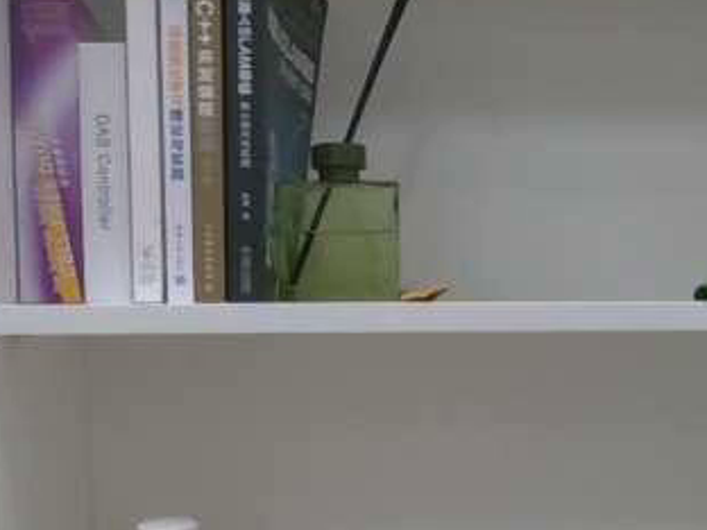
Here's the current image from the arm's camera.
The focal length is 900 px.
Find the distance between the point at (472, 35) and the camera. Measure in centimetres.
80.3 centimetres
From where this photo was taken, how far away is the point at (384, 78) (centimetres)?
79.6 centimetres
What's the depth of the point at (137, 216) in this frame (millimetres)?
593 millimetres
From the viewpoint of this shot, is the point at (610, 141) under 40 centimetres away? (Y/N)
N
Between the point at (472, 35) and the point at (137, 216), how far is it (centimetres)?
36.3 centimetres
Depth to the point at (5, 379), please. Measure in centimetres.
56.7 centimetres
